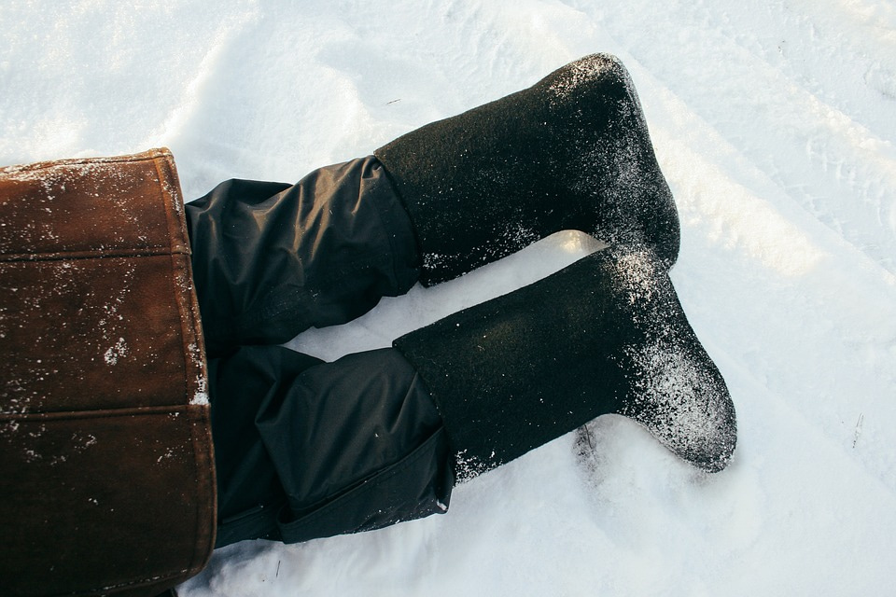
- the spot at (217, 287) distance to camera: 1186 mm
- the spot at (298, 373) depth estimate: 1223 mm
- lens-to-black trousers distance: 1167 mm
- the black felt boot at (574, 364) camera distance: 1186 mm
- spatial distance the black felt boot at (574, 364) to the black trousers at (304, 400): 334 mm
